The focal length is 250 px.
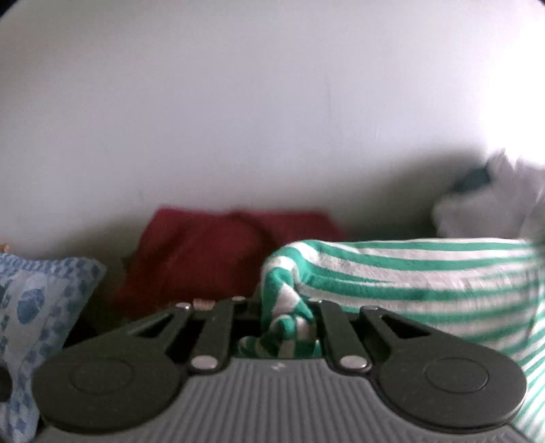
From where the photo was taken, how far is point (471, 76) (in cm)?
30.6

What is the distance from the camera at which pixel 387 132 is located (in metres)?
0.369

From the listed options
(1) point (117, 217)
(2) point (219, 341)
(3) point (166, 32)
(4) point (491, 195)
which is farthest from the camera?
(1) point (117, 217)

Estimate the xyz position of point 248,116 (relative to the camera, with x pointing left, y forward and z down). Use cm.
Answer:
(4.7, 33.4, -15.9)

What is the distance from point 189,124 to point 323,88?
200 millimetres

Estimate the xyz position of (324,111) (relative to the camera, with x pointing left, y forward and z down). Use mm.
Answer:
(-63, 342, -172)

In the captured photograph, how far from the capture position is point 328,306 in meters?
0.097

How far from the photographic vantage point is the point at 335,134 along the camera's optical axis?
364mm

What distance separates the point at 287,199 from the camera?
0.417 m

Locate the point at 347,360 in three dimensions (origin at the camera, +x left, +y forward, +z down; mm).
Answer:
(-18, 62, 36)

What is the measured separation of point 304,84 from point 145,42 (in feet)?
0.781

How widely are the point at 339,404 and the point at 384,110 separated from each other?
0.404 metres

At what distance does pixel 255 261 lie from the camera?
277 mm

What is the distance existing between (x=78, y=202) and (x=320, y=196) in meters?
0.444

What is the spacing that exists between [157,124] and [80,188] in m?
0.194

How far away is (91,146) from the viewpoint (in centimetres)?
30.9

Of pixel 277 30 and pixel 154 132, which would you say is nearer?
pixel 277 30

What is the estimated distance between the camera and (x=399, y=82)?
32.0cm

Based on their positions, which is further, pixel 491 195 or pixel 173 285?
pixel 491 195

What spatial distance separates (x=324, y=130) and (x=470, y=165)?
1.097 ft

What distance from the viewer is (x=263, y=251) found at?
0.929ft

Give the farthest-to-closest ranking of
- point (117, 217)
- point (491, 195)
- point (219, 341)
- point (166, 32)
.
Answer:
1. point (117, 217)
2. point (491, 195)
3. point (166, 32)
4. point (219, 341)

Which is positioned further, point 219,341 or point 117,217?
point 117,217
